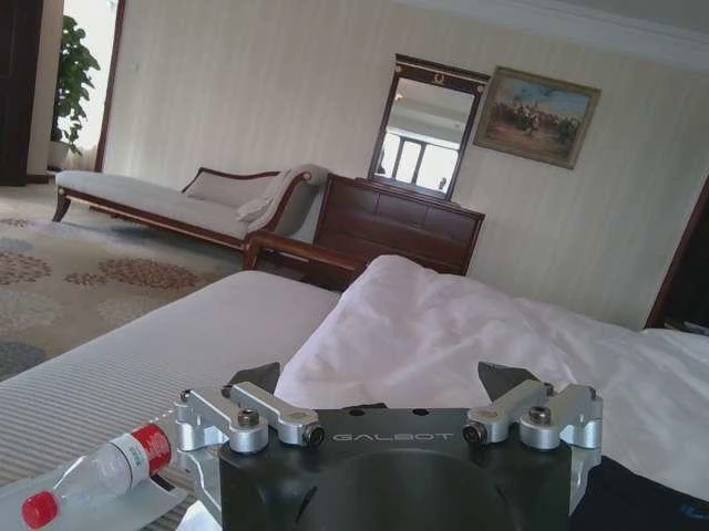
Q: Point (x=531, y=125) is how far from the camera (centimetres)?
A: Roughly 336.9 cm.
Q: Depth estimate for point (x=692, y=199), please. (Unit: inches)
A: Roughly 130.6 in from the viewpoint.
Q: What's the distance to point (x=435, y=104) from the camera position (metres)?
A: It's about 3.399 m away.
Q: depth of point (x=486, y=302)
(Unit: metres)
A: Close to 1.299 m.
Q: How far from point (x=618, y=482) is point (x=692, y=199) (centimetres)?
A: Roughly 372.3 cm in a straight line.
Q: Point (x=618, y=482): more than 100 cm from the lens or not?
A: no
